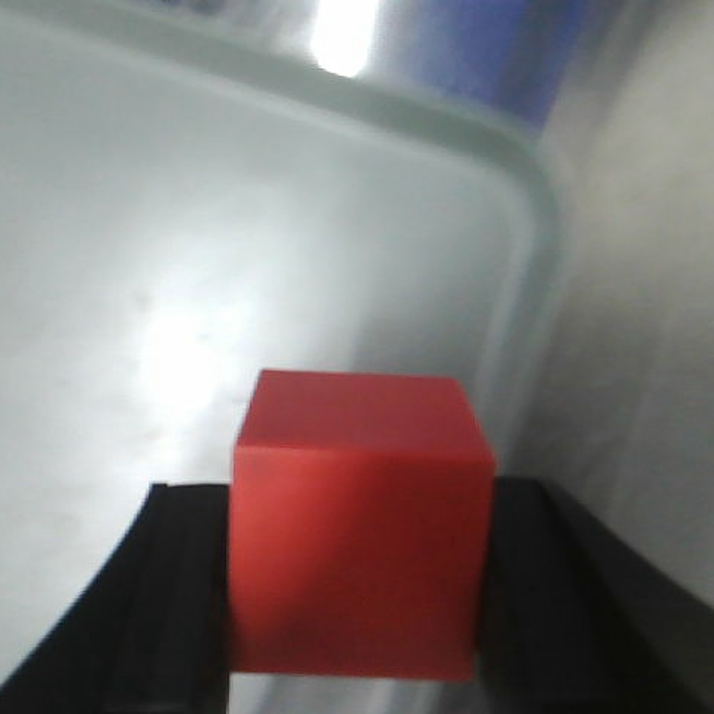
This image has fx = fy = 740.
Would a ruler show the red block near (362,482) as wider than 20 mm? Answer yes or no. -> Yes
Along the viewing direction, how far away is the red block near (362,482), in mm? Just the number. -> 90
